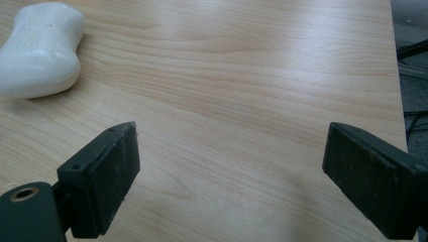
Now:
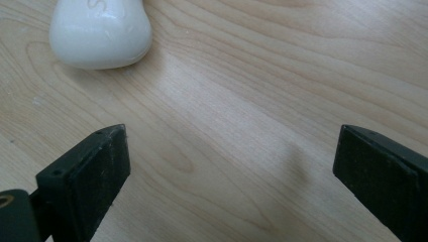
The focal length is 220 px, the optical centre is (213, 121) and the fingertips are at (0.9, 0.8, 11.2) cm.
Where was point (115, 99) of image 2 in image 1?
[49, 120]
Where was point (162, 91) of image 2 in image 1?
[97, 110]
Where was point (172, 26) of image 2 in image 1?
[102, 65]
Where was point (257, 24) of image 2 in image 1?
[170, 53]
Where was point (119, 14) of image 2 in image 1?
[47, 49]
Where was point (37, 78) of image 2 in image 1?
out of view
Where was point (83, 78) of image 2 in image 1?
[20, 109]
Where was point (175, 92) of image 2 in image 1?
[112, 110]
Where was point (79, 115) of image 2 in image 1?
[12, 137]
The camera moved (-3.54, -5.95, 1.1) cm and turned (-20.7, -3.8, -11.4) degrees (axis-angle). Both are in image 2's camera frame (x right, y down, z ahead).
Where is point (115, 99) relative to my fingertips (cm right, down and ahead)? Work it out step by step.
Match in image 1: (49, 120)
Lens distortion: small
With the camera's turn undone = (49, 120) rotated by (20.7, 3.8, 11.4) degrees = (68, 5)
Disparity in y = 5 − 99 = -94 px
Pixels from centre = 5 − 121 = -116 px
Depth = (focal length × move down − pixels from centre × move ahead) / disparity = (220 × (-5.95) − (-116) × 1.1) / (-94) = (-1309 − (-127.6)) / (-94) = -1181.4 / (-94) = 12.6 cm
Right of the camera = (x − centre x) × depth / focal length = (115 − 213) × 12.6 / 220 = -5.6 cm
Down from the camera = (y − centre y) × depth / focal length = (99 − 121) × 12.6 / 220 = -1.3 cm
From the fingertips = (right, down, depth) − fingertips = (-5.6, -1.3, 12.6) − (0.9, 0.8, 11.2) = (-6.5, -2.1, 1.4) cm
Between the fingers? no
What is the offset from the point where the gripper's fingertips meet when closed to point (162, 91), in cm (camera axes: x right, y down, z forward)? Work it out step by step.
Match in image 1: (97, 110)
Lens distortion: small
With the camera's turn undone = (97, 110) rotated by (20.7, 3.8, 11.4) degrees = (117, 3)
Disparity in y = 3 − 91 = -88 px
Pixels from centre = 3 − 121 = -118 px
Depth = (focal length × move down − pixels from centre × move ahead) / disparity = (220 × (-5.95) − (-118) × 1.1) / (-88) = (-1309 − (-129.8)) / (-88) = -1179.2 / (-88) = 13.4 cm
Right of the camera = (x − centre x) × depth / focal length = (162 − 213) × 13.4 / 220 = -3.1 cm
Down from the camera = (y − centre y) × depth / focal length = (91 − 121) × 13.4 / 220 = -1.8 cm
From the fingertips = (right, down, depth) − fingertips = (-3.1, -1.8, 13.4) − (0.9, 0.8, 11.2) = (-4.0, -2.6, 2.2) cm
Between the fingers? no
